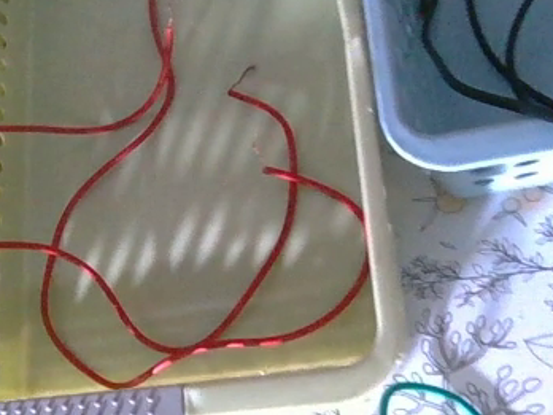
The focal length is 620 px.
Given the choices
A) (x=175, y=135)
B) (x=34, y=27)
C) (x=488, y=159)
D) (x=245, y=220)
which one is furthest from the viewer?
(x=34, y=27)

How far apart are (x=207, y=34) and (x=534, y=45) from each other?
151mm

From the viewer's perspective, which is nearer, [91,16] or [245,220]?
[245,220]

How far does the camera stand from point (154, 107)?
31.1cm

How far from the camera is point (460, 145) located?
0.555 feet

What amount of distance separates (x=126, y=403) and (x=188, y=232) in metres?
0.11

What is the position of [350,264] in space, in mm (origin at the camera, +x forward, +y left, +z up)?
(255, -30, -23)

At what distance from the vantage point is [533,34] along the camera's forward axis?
252 millimetres

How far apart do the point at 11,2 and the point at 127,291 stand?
18.8cm

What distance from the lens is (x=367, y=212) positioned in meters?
0.18

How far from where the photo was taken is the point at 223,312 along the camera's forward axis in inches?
10.63

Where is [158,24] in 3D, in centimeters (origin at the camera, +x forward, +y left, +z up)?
(32.4, 6.2, 9.5)

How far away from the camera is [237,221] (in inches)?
10.96

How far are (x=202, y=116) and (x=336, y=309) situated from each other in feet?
0.38

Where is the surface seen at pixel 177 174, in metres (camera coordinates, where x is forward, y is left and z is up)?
(0.296, 0.048, 0.016)

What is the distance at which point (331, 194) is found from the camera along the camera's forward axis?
0.862 ft

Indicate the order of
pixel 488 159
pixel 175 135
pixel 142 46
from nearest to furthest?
pixel 488 159, pixel 175 135, pixel 142 46

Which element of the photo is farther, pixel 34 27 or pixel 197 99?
pixel 34 27

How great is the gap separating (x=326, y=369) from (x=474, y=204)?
0.362ft

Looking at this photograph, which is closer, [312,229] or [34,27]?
[312,229]

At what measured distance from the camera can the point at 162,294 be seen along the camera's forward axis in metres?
0.28

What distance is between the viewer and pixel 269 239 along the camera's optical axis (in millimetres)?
271

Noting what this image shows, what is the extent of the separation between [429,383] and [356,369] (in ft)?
0.27
